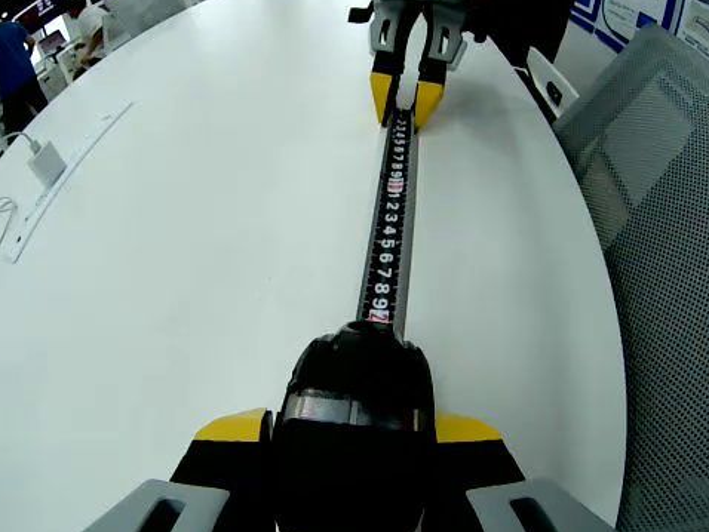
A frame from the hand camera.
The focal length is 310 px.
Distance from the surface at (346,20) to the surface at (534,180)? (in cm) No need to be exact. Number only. 53
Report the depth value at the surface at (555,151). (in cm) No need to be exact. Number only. 26
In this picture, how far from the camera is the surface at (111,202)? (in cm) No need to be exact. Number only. 24
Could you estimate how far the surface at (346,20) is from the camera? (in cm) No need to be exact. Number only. 50
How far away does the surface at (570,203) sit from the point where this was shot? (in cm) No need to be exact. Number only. 22
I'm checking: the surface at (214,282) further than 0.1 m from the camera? Yes
